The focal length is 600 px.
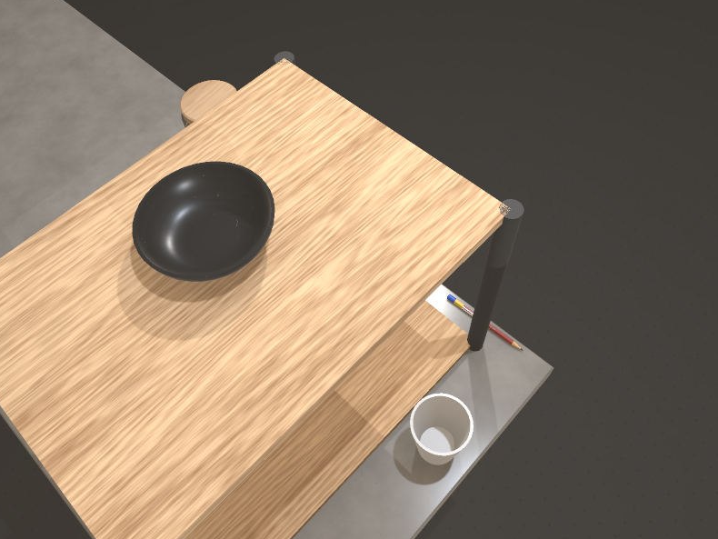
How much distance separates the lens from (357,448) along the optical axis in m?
0.70

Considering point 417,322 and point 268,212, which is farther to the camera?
point 417,322

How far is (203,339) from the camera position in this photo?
47.4cm

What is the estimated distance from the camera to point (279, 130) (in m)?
0.58

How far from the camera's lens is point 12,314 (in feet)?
1.63

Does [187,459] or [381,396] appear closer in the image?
[187,459]

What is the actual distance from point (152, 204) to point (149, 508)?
0.807ft

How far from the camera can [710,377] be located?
1.48 metres

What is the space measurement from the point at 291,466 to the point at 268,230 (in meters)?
0.34

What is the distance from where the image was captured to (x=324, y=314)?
18.85 inches

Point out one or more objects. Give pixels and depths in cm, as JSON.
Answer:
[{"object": "bowl", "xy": [204, 221], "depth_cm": 52.8}, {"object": "cup", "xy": [441, 427], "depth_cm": 71.6}, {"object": "pencil", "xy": [492, 326], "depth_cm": 77.5}]

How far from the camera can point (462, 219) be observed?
0.52 meters

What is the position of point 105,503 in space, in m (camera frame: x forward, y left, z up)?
(0.415, 0.175, -0.162)

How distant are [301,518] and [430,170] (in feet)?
1.33

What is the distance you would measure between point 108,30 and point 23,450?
5.225 ft

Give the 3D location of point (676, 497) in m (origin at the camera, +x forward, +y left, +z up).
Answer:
(1.341, -0.710, -0.510)

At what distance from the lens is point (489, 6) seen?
2.23 m

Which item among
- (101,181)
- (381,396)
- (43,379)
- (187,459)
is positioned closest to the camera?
(187,459)
